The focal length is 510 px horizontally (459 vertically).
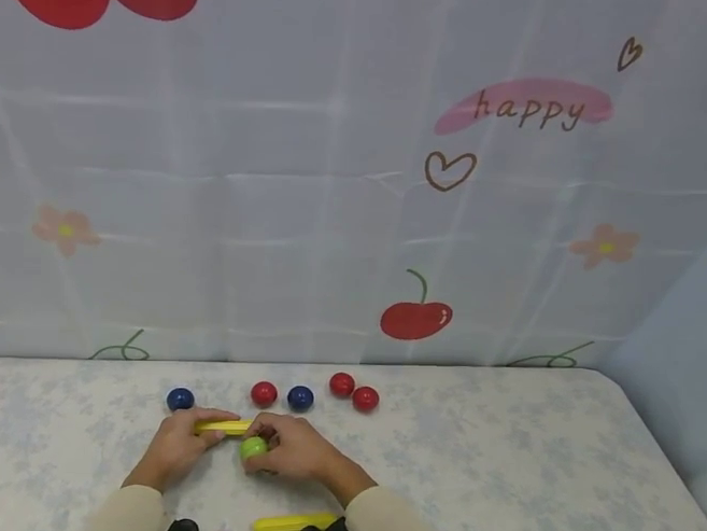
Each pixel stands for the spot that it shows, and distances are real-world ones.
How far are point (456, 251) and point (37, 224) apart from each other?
47.6cm

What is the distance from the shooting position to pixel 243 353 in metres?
0.699

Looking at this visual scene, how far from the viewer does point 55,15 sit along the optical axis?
39.5 centimetres

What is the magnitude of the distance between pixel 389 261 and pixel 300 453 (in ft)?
0.849

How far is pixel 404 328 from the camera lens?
2.298 ft

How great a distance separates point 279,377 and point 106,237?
1.010ft

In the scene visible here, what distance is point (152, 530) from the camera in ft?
1.334

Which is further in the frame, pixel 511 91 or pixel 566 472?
pixel 566 472

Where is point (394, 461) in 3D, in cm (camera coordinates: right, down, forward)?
(4.9, 26.2, 60.9)

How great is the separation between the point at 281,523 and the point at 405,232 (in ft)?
1.214

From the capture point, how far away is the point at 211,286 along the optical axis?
0.613 meters

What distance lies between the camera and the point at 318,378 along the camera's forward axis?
713 mm

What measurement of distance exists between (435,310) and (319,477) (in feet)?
0.958

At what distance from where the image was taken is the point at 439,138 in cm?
51.3

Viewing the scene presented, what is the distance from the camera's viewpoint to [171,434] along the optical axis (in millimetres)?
523

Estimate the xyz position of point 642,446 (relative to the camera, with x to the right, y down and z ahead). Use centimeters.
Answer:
(35.8, 25.2, 66.9)

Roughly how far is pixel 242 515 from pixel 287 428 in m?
0.115

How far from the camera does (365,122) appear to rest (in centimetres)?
49.4

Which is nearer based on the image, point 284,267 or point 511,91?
point 511,91

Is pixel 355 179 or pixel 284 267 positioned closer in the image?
pixel 355 179

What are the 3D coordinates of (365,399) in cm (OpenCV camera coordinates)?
(1.5, 19.2, 65.8)
